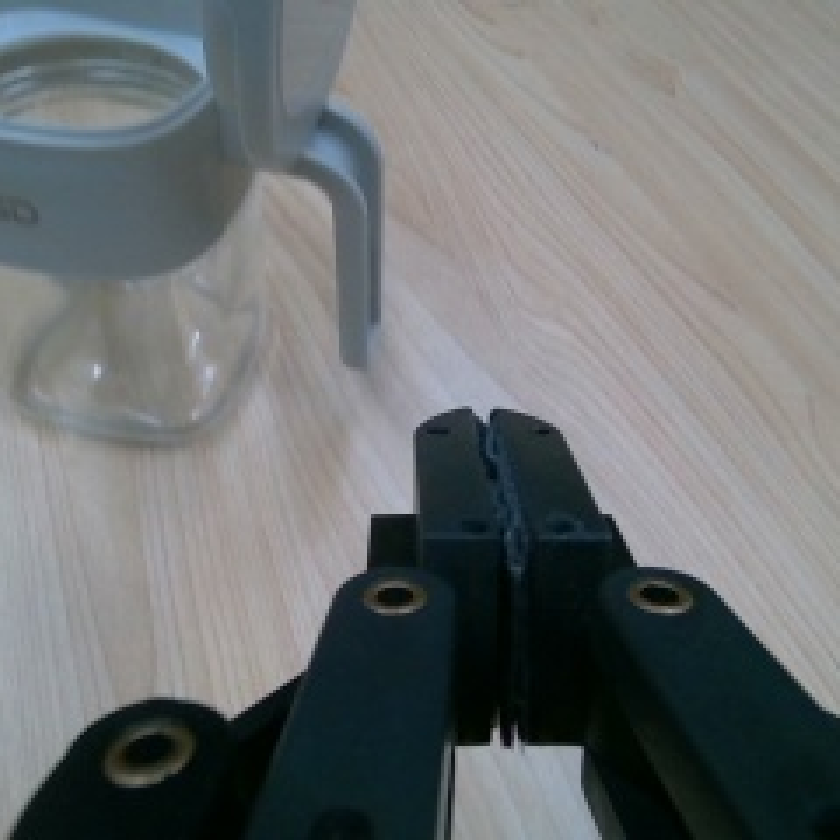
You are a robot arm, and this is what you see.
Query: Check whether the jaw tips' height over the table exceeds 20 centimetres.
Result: No
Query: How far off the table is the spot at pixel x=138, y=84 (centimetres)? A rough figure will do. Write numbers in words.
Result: Eight centimetres
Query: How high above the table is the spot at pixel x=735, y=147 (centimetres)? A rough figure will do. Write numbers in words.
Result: Zero centimetres
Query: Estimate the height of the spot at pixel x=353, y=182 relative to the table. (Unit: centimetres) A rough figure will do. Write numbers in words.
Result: Eight centimetres
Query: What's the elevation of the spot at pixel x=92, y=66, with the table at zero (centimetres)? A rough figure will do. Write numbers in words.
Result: Eight centimetres
